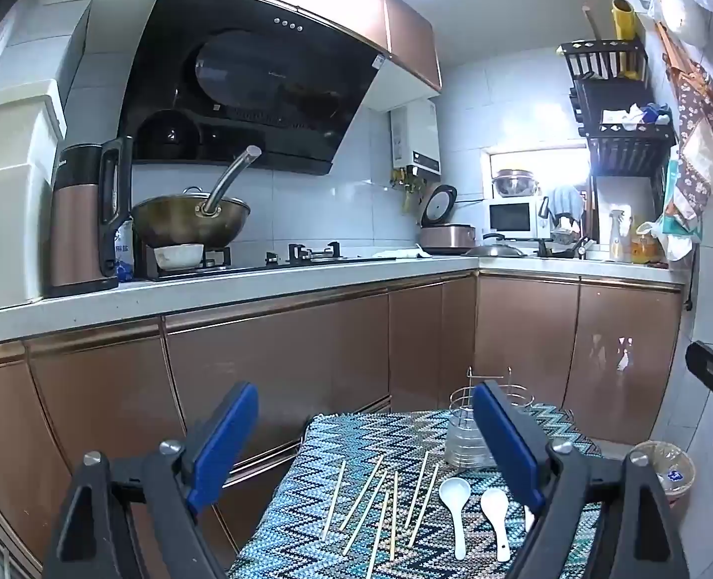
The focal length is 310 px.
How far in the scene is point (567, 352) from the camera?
0.973 metres

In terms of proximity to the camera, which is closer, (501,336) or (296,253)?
(296,253)

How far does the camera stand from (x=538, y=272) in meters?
1.041

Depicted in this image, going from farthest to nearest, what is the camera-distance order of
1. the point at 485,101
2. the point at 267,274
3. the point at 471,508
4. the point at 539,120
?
the point at 485,101, the point at 539,120, the point at 267,274, the point at 471,508

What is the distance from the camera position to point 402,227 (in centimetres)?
175.6

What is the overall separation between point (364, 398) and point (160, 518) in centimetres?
77.5

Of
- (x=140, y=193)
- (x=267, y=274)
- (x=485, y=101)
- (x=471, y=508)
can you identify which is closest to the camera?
(x=471, y=508)

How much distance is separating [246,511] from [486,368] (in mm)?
1109

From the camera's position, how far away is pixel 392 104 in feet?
4.805

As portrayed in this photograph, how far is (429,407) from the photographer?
1041 millimetres

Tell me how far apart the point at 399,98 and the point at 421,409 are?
148.2 cm

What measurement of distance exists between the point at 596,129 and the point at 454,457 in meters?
1.186

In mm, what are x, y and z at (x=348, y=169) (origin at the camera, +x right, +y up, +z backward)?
(-41, 599, -1442)

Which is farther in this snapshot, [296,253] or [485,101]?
[485,101]

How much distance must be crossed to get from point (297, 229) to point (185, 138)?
61.3 centimetres

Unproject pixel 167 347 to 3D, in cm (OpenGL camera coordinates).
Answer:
(-31.1, -9.2, -42.6)

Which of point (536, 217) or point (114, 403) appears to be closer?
point (114, 403)

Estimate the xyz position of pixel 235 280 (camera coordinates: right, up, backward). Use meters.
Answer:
(-0.214, 0.016, -0.512)

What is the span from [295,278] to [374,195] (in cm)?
111.0

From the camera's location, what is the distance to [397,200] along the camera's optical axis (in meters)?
1.707

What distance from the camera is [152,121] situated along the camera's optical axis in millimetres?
673

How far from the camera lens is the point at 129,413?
36.8cm

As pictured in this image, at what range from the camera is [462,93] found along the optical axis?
65.84 inches
